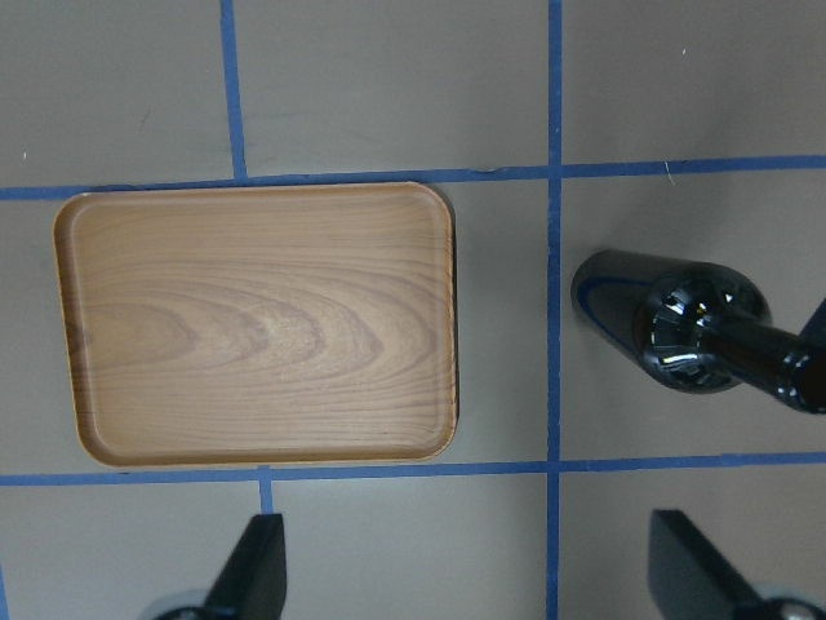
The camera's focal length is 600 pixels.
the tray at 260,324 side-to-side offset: 14 cm left
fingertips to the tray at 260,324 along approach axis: 33 cm
